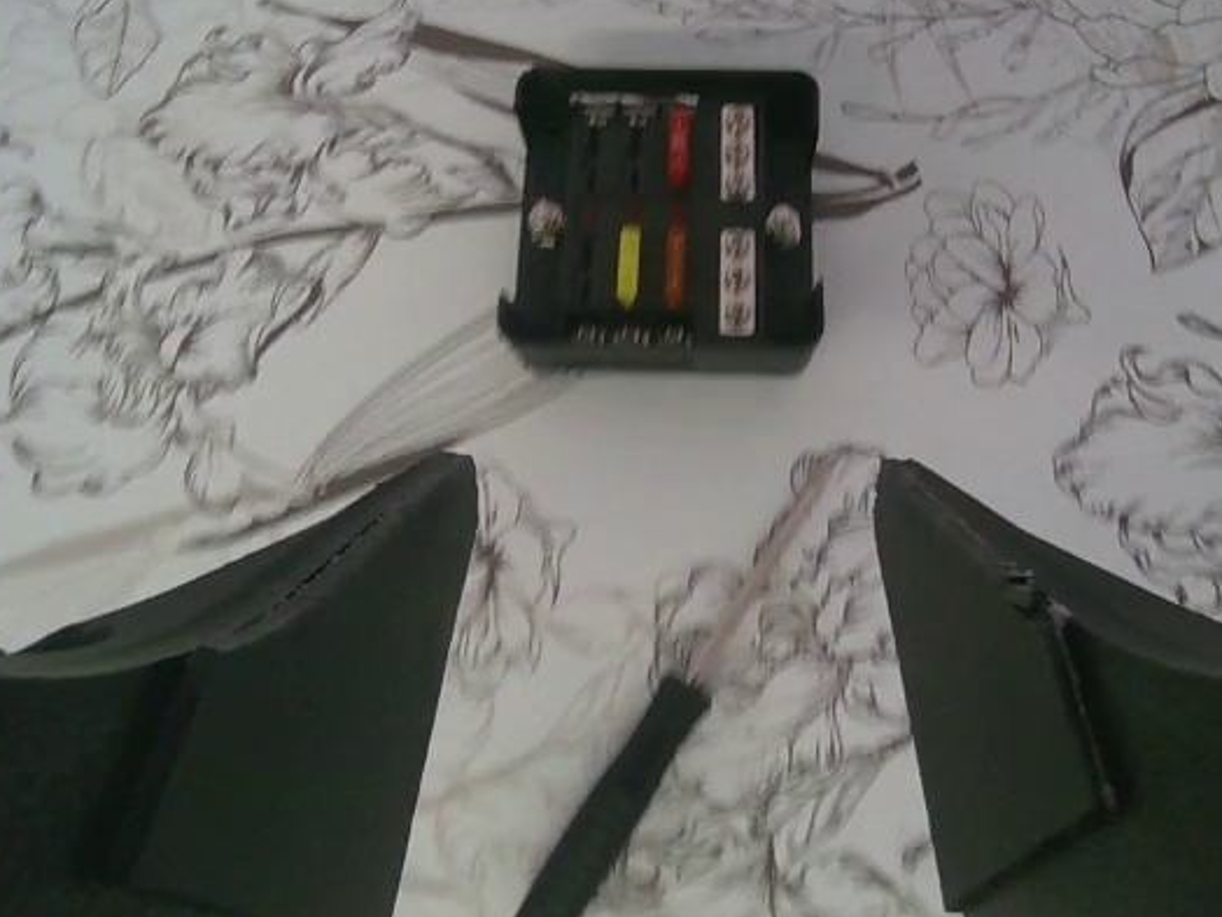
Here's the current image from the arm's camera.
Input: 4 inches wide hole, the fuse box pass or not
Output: Yep.
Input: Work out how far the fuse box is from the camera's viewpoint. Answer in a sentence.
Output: The depth of the fuse box is 10.1 inches.
